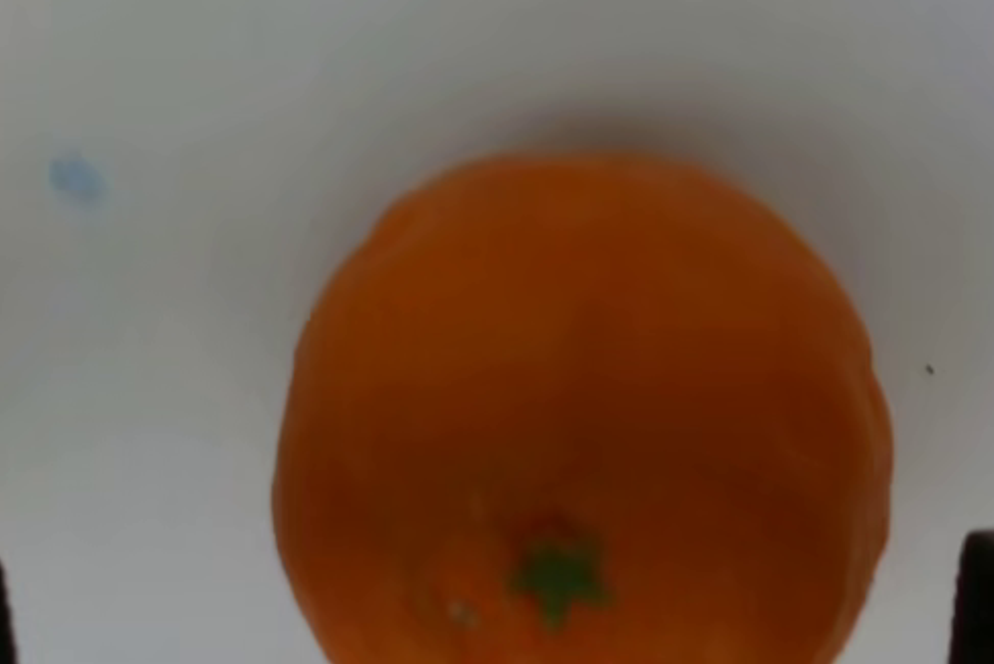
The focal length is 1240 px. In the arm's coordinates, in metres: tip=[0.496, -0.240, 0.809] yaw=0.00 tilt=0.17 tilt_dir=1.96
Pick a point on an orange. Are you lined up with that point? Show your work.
Orange: at (586, 454)
Going straight down, the gripper lands at: (472, 543)
Offset right in the image ≈ 0.012 m
Offset up in the image ≈ 0.009 m
Image right, in the arm's axes = (cos(yaw), sin(yaw)) = (cos(0.00), sin(0.00)) = (1.000, 0.000)
Image up, in the arm's axes = (-sin(yaw), cos(yaw)) = (0.000, 1.000)
Move = offset right × image right + offset up × image up = 0.012 × (1.000, 0.000) + 0.009 × (0.000, 1.000) = (0.012, 0.009) m
Goal = tip + move = (0.496, -0.240) + (0.012, 0.009) = (0.508, -0.231) m
Distance to move = √(0.012² + 0.009²) = 0.015 m
Lined up (within 0.02 m)? 0.015 < 0.02, so yes
